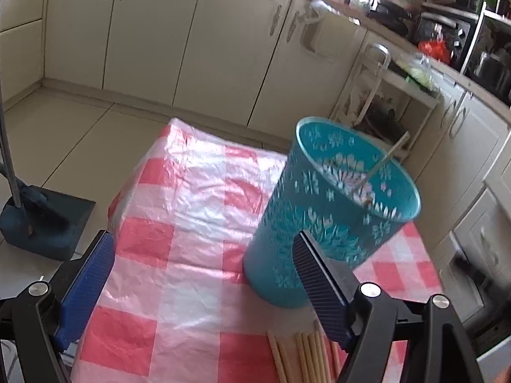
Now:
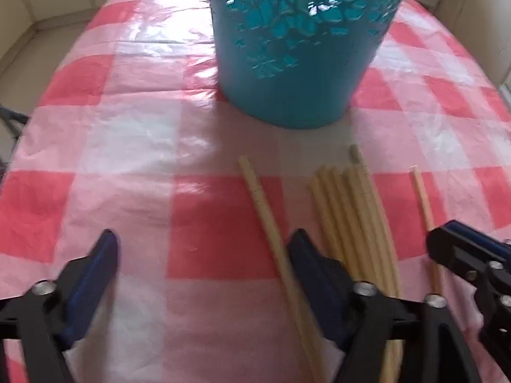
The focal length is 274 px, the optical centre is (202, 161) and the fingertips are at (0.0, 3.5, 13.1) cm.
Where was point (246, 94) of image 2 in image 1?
[264, 287]
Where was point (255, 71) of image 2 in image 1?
[276, 281]
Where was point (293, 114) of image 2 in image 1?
[287, 301]
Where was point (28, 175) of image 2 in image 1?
[118, 314]
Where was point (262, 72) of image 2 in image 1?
[281, 284]
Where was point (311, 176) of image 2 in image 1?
[290, 337]
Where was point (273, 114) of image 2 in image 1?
[276, 300]
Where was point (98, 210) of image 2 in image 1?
[177, 347]
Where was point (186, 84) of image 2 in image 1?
[224, 267]
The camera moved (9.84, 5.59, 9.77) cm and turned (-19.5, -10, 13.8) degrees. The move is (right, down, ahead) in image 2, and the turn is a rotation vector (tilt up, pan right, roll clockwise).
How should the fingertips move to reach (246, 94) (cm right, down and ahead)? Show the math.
Match in image 1: (264, 287)
Lens distortion: too large to triangulate
Depth ≈ 15.7 cm
Right of the camera = (x - centre x) · depth / focal length = (246 - 202) · 15.7 / 274 = 2.5 cm
Down from the camera = (y - centre y) · depth / focal length = (94 - 161) · 15.7 / 274 = -3.8 cm
Offset = (right, down, depth) - fingertips = (2.5, -3.8, 15.7) - (0.0, 3.5, 13.1) = (2.5, -7.3, 2.6) cm
Between the fingers? no
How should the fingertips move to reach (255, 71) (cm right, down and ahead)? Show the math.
Match in image 1: (276, 281)
Lens distortion: too large to triangulate
Depth ≈ 13.8 cm
Right of the camera ≈ 2.8 cm
Down from the camera ≈ -4.8 cm
Offset = (right, down, depth) - fingertips = (2.8, -4.8, 13.8) - (0.0, 3.5, 13.1) = (2.8, -8.3, 0.7) cm
Between the fingers? no
